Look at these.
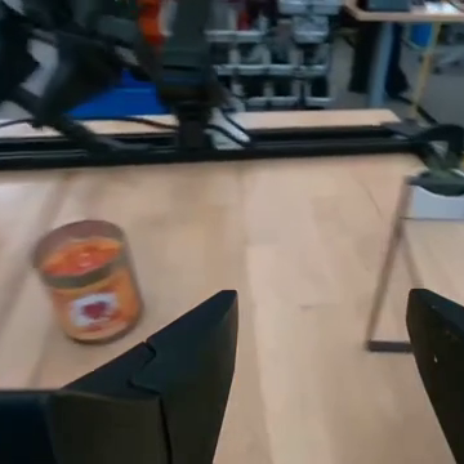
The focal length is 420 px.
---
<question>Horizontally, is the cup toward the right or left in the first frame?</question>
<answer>left</answer>
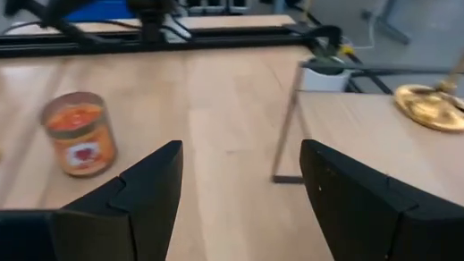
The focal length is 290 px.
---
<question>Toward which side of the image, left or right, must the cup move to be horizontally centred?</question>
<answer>right</answer>
